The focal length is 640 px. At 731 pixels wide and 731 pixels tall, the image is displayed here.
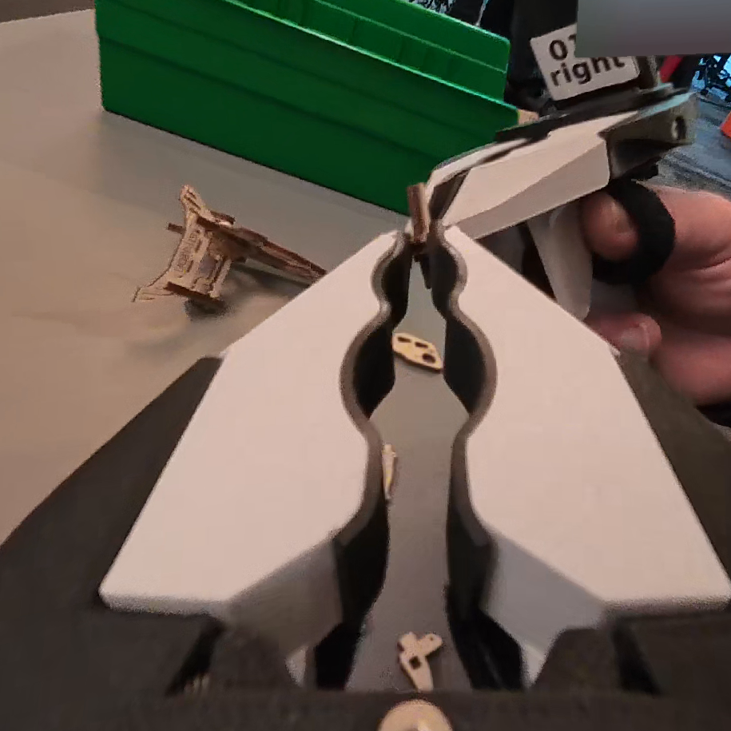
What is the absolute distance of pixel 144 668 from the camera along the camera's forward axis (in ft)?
0.21

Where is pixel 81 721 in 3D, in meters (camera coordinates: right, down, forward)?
(-0.023, 0.029, 0.060)

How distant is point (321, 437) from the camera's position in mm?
83

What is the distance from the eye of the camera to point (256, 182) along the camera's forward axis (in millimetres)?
432

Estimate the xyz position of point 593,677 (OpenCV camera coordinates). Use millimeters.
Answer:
(21, 27, 58)

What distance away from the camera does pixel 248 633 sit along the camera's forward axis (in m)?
0.06

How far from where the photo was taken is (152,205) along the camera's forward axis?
37.8 cm

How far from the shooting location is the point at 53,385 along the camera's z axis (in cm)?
26.7

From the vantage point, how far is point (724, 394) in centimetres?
24.6

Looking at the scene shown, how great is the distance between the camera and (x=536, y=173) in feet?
0.54

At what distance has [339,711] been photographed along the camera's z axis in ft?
0.18
